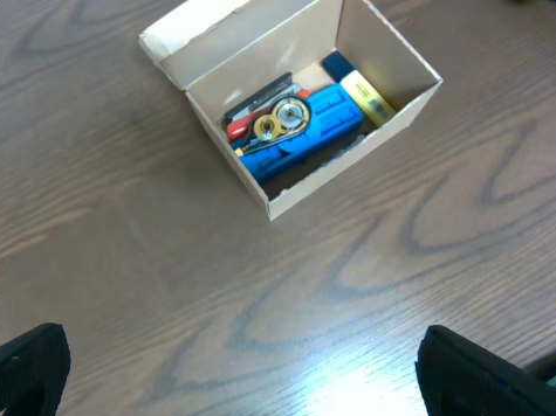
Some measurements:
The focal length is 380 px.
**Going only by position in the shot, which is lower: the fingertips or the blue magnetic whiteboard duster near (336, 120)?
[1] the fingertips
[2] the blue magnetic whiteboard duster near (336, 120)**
[1] the fingertips

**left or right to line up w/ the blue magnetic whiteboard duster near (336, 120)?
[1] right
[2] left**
[1] right

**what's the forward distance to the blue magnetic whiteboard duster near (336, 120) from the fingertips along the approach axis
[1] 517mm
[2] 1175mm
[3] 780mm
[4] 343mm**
[4] 343mm

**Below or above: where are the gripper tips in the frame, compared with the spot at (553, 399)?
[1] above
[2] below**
[1] above

